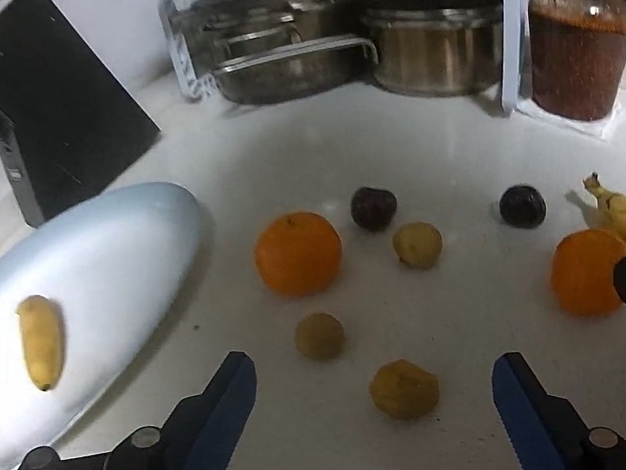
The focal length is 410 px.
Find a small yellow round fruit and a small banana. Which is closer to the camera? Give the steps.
Small yellow round fruit: at (405, 392), depth ≈ 15.5 cm
Small banana: at (41, 317), depth ≈ 19.4 cm
Depths: 15.5 < 19.4
Closer: small yellow round fruit
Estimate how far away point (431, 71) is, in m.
0.373
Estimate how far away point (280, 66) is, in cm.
39.2
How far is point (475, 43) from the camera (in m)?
0.354
